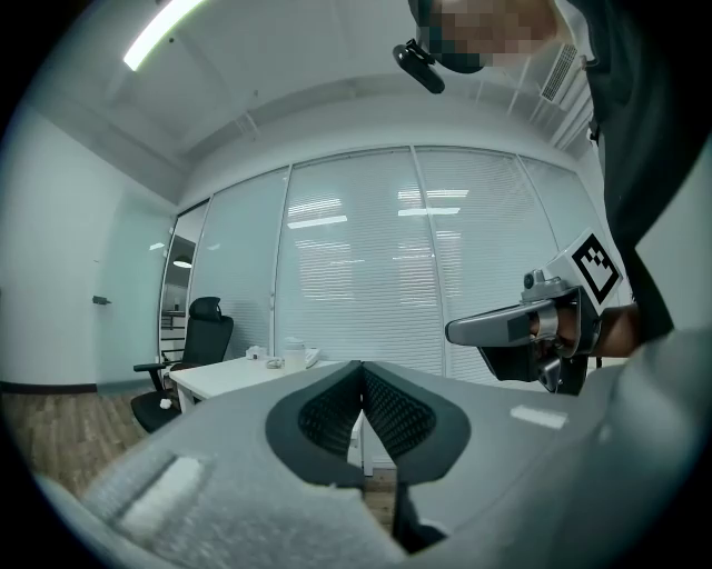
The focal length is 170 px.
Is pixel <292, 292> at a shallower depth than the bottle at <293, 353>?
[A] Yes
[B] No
B
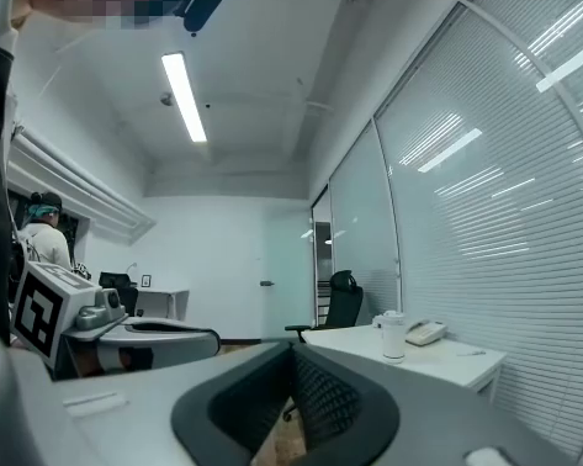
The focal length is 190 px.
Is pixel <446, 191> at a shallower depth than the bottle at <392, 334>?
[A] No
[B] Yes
A
